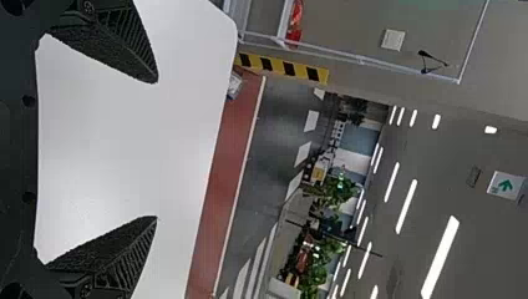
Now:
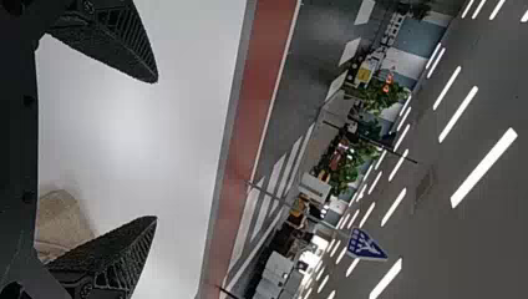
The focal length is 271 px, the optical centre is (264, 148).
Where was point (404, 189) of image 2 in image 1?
[375, 288]
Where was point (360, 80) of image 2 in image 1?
[316, 178]
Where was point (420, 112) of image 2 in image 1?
[374, 205]
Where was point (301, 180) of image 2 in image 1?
[269, 286]
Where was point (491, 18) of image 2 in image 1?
[410, 125]
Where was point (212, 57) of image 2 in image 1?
[187, 186]
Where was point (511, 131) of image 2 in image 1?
[453, 220]
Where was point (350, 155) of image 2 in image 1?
[316, 253]
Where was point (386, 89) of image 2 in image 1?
[340, 185]
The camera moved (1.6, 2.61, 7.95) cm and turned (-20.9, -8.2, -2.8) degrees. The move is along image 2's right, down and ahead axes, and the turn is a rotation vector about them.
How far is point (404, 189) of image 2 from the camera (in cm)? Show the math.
Match in image 1: (375, 288)
Lens distortion: small
Without the rotation = (375, 288) rotated by (20.9, 8.2, 2.8) degrees = (403, 189)
Disparity in x = 403 - 404 = -1 px, too small to triangulate
Estimated depth ~ 667.5 cm
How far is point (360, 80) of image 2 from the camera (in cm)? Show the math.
Match in image 1: (316, 178)
Lens distortion: small
Without the rotation = (316, 178) rotated by (20.9, 8.2, 2.8) degrees = (361, 80)
Disparity in x = 361 - 360 = 1 px, too small to triangulate
Estimated depth ~ 841.5 cm
